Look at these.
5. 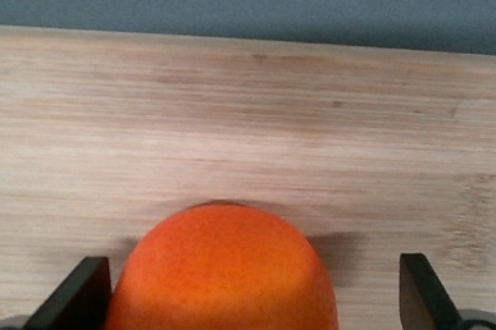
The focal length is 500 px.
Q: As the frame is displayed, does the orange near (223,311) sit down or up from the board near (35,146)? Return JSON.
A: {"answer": "down"}
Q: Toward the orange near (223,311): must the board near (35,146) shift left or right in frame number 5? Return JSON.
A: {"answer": "right"}
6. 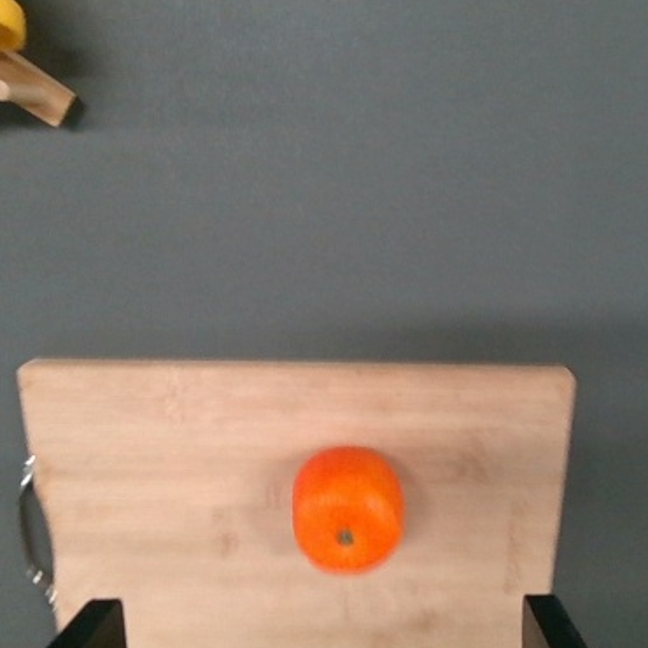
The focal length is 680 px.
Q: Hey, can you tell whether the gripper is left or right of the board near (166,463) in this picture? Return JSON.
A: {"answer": "right"}
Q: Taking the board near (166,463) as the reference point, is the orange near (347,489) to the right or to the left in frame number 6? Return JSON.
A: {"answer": "right"}
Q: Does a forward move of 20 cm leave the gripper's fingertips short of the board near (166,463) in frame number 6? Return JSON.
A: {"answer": true}
